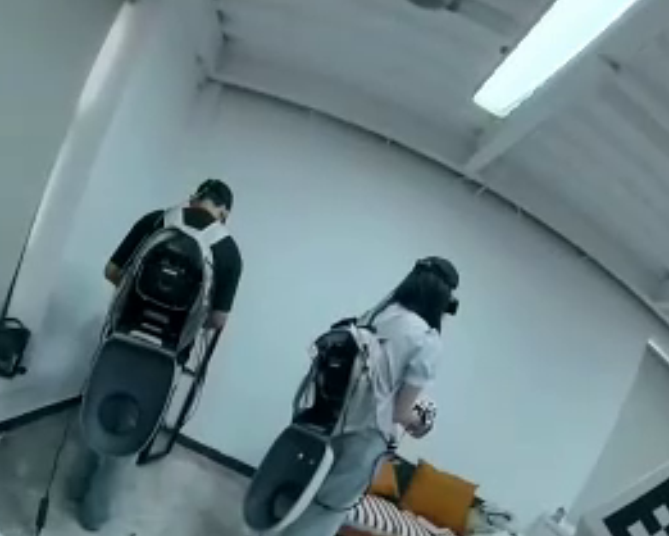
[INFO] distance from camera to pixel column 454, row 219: 3.4 meters
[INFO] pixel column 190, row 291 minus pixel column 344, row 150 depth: -1.8 meters
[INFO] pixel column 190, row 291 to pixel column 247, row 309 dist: 1.4 meters
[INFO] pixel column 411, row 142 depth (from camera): 3.3 meters
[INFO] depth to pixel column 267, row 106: 3.3 meters
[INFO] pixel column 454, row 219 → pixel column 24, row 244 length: 3.0 meters
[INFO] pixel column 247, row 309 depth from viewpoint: 2.9 meters
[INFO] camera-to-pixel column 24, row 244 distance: 1.7 meters
